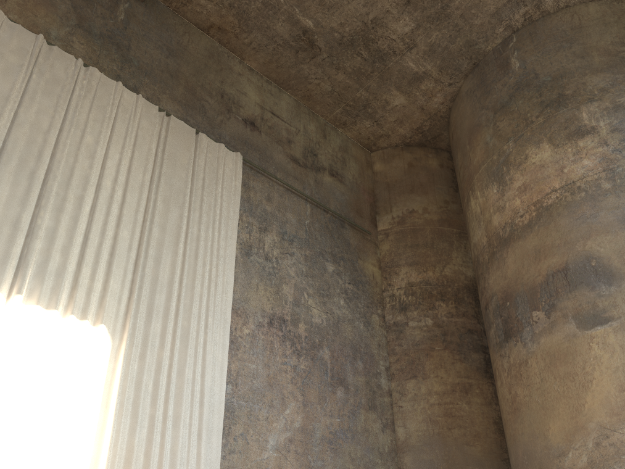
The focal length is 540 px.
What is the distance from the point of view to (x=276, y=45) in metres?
12.0

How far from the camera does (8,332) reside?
5.97 m

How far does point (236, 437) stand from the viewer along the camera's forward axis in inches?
297

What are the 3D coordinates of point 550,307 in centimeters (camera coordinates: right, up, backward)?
(375, -114, -847)

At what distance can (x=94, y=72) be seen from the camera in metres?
8.84

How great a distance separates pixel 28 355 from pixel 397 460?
6.61m

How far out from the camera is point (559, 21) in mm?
11247

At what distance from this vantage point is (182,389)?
7.15 m

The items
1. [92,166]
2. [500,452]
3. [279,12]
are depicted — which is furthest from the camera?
[279,12]

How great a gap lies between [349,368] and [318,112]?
638cm

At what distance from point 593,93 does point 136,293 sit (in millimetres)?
8416

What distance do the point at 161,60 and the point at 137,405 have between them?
6.52 m

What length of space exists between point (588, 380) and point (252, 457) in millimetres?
4951

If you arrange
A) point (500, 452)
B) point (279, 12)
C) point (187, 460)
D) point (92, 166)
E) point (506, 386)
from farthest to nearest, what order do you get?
point (279, 12), point (500, 452), point (506, 386), point (92, 166), point (187, 460)

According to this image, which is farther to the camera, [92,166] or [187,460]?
[92,166]

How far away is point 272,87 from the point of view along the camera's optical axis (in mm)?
12580

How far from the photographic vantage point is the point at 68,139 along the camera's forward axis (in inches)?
309

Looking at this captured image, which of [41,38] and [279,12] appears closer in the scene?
[41,38]

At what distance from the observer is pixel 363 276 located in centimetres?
1162

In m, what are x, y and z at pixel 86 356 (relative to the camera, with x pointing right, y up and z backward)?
(-2.79, -1.50, -6.54)

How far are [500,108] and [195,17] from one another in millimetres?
6305

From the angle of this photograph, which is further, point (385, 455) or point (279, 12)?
point (279, 12)

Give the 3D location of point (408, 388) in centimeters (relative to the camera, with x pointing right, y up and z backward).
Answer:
(188, -301, -1037)
